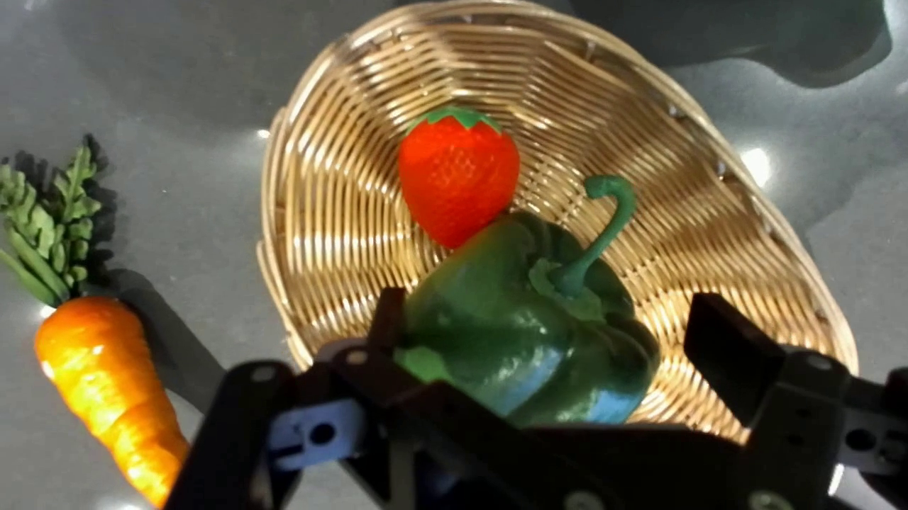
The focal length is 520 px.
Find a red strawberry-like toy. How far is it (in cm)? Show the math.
Location: (458, 158)
Endpoints: (410, 211), (500, 127)
Size in pixels = √((500 - 410)² + (211 - 127)²) = 123 px
Actual size ≈ 4.5 cm
Depth = focal length × actual size / size in pixels = 520 × 4.5 / 123 = 19.0 cm
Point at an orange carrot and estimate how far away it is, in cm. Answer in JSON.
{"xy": [89, 341], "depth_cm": 21.9}
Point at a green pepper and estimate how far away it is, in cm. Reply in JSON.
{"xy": [525, 331], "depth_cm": 14.1}
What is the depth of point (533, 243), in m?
0.168
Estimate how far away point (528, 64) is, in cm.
17.6
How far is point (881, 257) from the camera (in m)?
0.214
